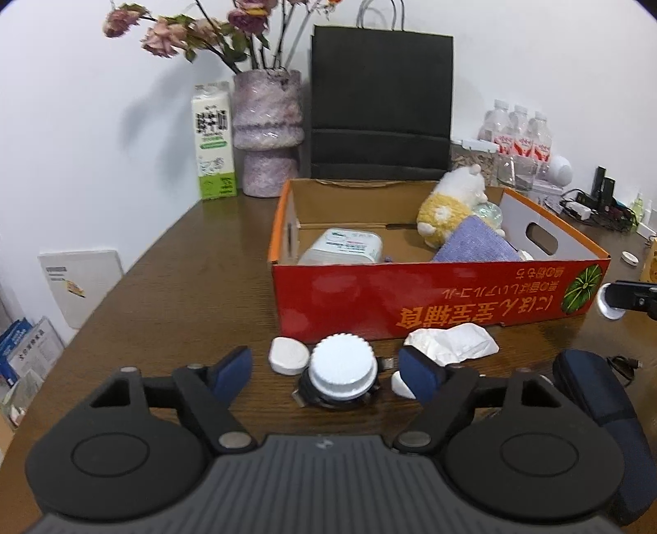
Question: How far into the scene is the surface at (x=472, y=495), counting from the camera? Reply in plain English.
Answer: The camera is separated from the surface at (x=472, y=495) by 3.9 cm.

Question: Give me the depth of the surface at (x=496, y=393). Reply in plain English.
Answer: The surface at (x=496, y=393) sits 8.4 cm from the camera.

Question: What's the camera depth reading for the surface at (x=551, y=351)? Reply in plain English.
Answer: The range from the camera to the surface at (x=551, y=351) is 20.7 cm.

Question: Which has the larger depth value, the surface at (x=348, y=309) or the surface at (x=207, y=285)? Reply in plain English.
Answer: In this photo, of the surface at (x=348, y=309) and the surface at (x=207, y=285), the more distant one is the surface at (x=207, y=285).

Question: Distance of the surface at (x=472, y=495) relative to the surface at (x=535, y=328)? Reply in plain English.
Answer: A straight line from the surface at (x=535, y=328) to the surface at (x=472, y=495) would be 25.6 cm long.

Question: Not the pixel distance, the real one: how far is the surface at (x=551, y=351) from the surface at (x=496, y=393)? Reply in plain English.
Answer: Between the surface at (x=551, y=351) and the surface at (x=496, y=393), the distance is 18.8 cm.

